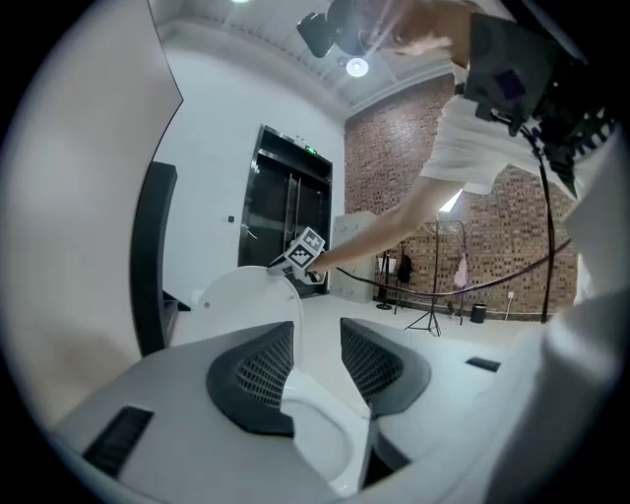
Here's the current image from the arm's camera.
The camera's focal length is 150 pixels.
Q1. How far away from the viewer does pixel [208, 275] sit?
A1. 180 centimeters.

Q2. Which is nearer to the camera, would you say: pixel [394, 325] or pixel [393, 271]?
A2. Pixel [394, 325].

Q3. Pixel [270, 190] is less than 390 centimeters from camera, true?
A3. Yes.

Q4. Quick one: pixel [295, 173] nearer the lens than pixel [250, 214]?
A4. No.

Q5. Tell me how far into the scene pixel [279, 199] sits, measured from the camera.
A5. 267 centimeters.

